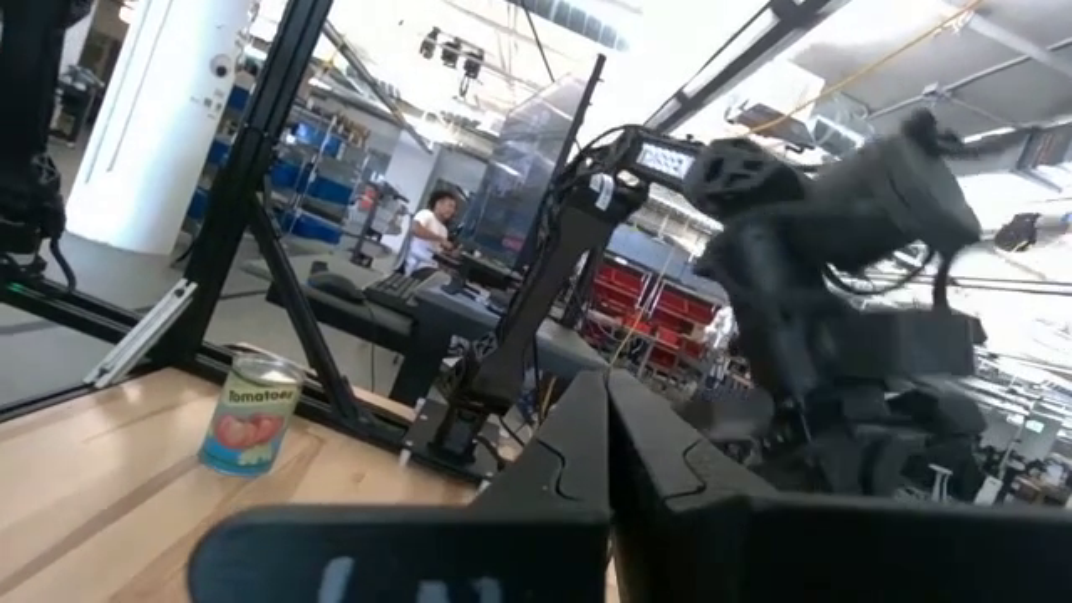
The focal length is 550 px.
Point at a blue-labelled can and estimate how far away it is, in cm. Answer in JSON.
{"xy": [262, 386], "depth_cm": 50.1}
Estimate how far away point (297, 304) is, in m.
0.68
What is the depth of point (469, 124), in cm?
502.7
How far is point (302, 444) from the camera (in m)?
0.61
